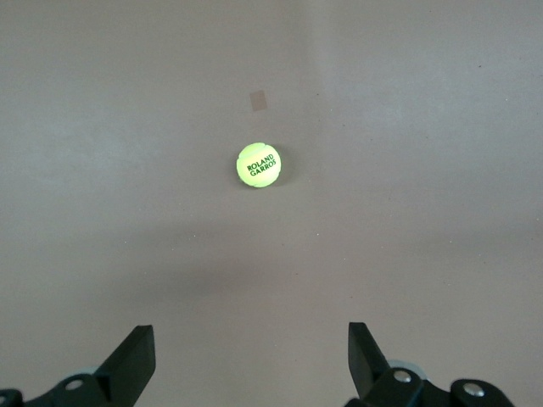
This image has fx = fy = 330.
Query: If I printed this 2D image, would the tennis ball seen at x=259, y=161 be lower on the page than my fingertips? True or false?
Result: False.
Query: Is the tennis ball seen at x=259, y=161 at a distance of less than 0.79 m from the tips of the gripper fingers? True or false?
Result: True.
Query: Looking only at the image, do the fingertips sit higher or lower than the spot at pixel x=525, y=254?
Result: Lower.
